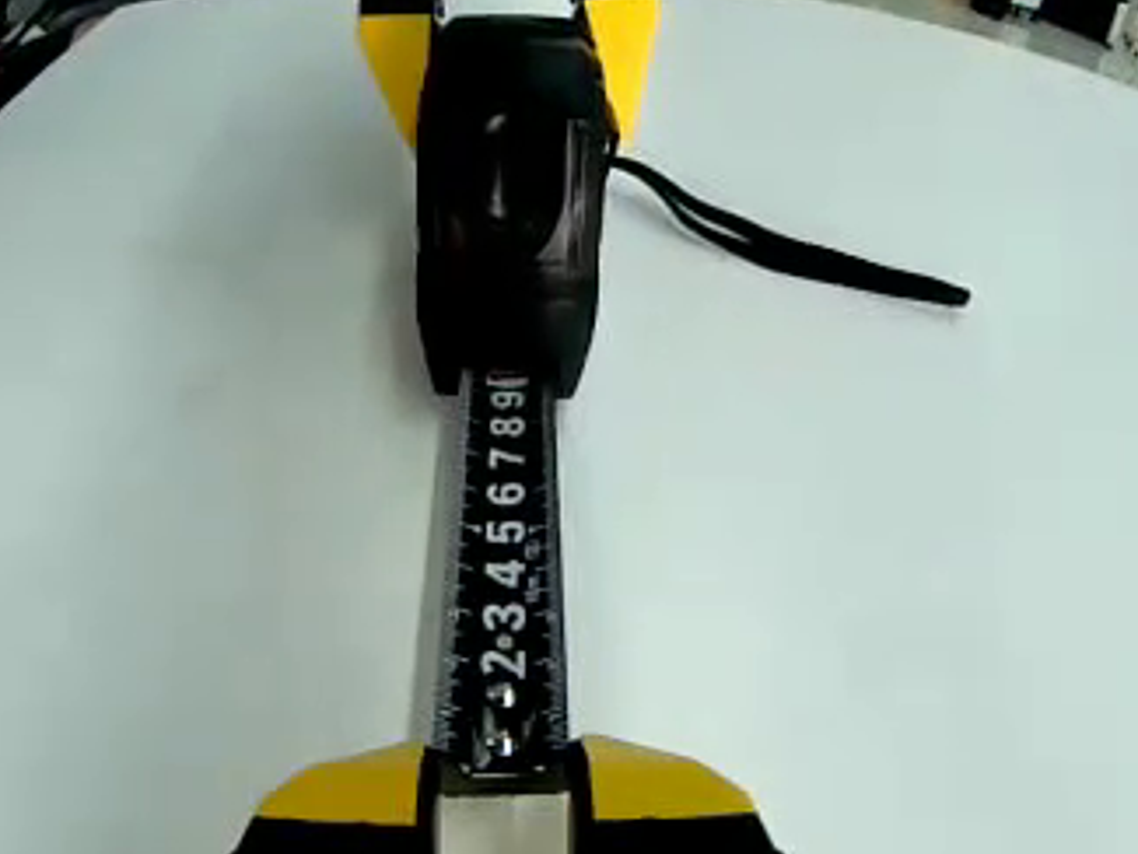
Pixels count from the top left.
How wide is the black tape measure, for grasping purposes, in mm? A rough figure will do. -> About 21 mm across.
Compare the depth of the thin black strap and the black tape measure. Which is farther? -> The thin black strap is deeper.
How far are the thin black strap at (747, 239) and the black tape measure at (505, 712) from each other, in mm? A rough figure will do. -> 187 mm or so.
